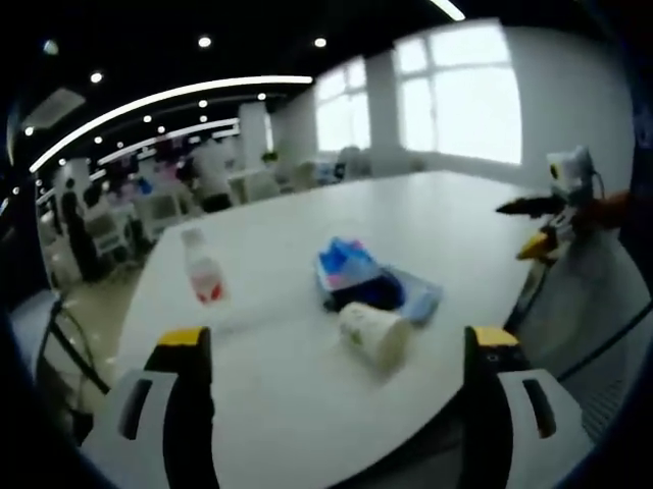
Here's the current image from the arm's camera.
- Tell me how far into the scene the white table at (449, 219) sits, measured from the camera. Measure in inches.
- Looks like 28 inches.
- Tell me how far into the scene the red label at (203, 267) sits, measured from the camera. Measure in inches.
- Looks like 11 inches.
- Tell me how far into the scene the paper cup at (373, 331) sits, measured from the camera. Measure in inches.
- Looks like 9 inches.
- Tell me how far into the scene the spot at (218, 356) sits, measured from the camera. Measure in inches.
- Looks like 10 inches.
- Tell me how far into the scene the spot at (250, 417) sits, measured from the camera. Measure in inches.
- Looks like 7 inches.
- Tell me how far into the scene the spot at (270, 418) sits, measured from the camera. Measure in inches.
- Looks like 7 inches.
